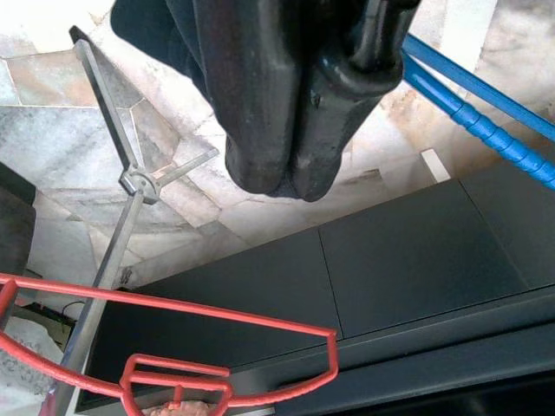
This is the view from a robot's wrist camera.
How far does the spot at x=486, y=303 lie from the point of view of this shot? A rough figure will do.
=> 57 centimetres
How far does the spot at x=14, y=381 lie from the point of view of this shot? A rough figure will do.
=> 117 centimetres
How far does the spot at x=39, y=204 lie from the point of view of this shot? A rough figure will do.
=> 97 centimetres
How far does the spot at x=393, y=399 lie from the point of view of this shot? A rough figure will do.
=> 65 centimetres
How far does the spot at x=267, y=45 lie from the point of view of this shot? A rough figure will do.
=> 7 centimetres
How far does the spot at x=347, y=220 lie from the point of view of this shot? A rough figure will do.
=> 81 centimetres
